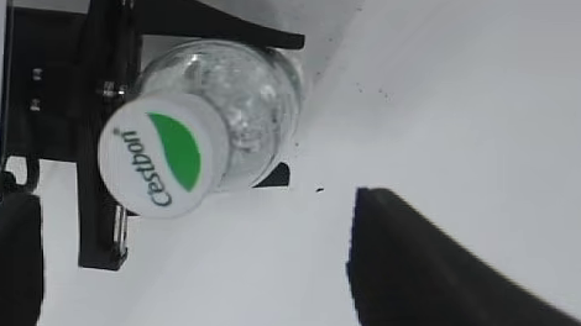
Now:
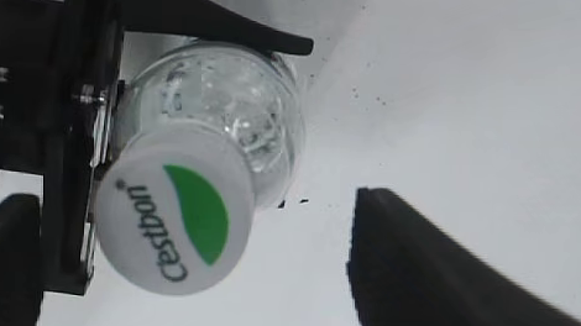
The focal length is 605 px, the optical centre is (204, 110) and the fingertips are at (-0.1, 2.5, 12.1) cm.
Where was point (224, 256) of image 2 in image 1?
[199, 184]
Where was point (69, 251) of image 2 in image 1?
[104, 231]
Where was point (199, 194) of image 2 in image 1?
[176, 135]
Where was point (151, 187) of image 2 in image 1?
[139, 132]
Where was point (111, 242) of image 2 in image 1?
[111, 179]
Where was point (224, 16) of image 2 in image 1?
[222, 18]
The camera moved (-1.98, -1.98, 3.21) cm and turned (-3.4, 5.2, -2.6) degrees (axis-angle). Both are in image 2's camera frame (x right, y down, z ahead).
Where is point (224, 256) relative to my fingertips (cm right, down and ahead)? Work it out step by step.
In image 1: (199, 184)
Lens distortion: small
Without the rotation = (199, 184) rotated by (3.4, -5.2, 2.6) degrees = (142, 147)
Disparity in y = 147 − 256 = -109 px
Pixels from centre = 147 − 110 = 37 px
Depth = (focal length × move down − pixels from centre × move ahead) / disparity = (605 × (-1.98) − 37 × 3.21) / (-109) = (-1197.9 − 118.77) / (-109) = -1316.67 / (-109) = 12.1 cm
Right of the camera = (x − centre x) × depth / focal length = (224 − 204) × 12.1 / 605 = 0.4 cm
Down from the camera = (y − centre y) × depth / focal length = (256 − 110) × 12.1 / 605 = 2.9 cm
Offset = (right, down, depth) − fingertips = (0.4, 2.9, 12.1) − (-0.1, 2.5, 12.1) = (0.5, 0.4, 0.0) cm
Between the fingers? yes
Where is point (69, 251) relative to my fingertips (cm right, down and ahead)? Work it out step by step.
In image 1: (104, 231)
Lens distortion: small
Without the rotation = (104, 231) rotated by (3.4, -5.2, 2.6) degrees = (43, 190)
Disparity in y = 190 − 251 = -61 px
Pixels from centre = 190 − 110 = 80 px
Depth = (focal length × move down − pixels from centre × move ahead) / disparity = (605 × (-1.98) − 80 × 3.21) / (-61) = (-1197.9 − 256.8) / (-61) = -1454.7 / (-61) = 23.8 cm
Right of the camera = (x − centre x) × depth / focal length = (69 − 204) × 23.8 / 605 = -5.3 cm
Down from the camera = (y − centre y) × depth / focal length = (251 − 110) × 23.8 / 605 = 5.5 cm
Offset = (right, down, depth) − fingertips = (-5.3, 5.5, 23.8) − (-0.1, 2.5, 12.1) = (-5.2, 3.0, 11.7) cm
Between the fingers? no
